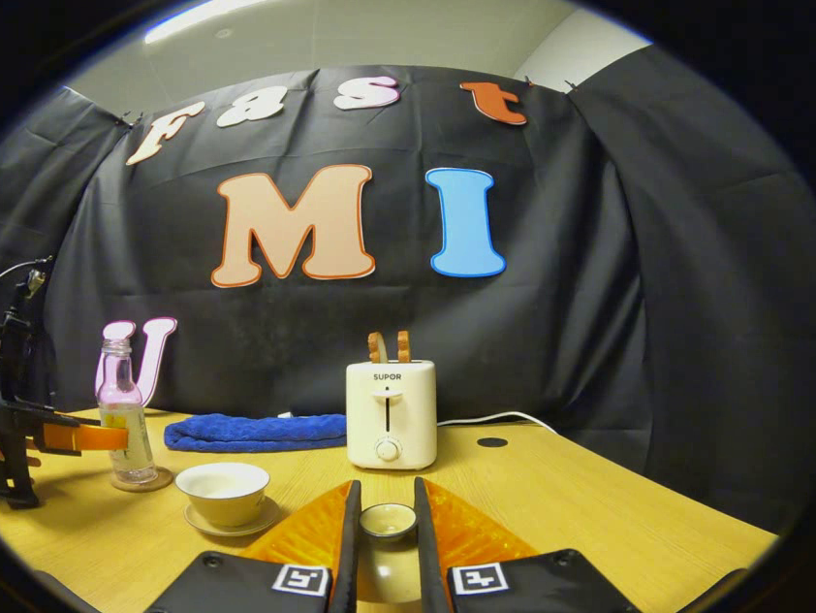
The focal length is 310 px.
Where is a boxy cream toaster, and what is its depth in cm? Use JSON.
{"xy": [392, 388], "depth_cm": 40.9}
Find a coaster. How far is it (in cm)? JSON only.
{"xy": [194, 517], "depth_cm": 21.1}
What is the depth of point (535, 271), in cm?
61.4
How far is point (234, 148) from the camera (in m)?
0.652
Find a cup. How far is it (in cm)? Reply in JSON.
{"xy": [224, 485], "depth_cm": 24.4}
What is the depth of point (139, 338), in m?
0.673
